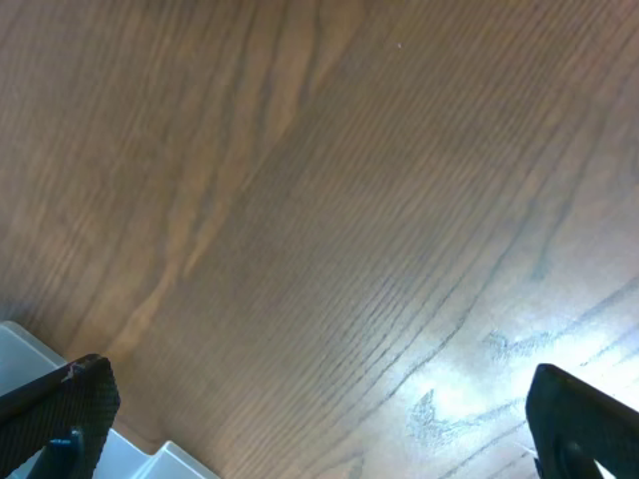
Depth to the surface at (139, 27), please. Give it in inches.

11 inches

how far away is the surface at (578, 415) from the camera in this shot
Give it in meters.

0.08 meters

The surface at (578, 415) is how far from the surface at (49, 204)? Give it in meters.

0.35 meters

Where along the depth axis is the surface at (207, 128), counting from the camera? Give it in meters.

0.28 meters

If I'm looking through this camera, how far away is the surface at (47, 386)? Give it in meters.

0.08 meters

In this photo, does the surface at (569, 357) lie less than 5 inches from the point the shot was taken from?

no

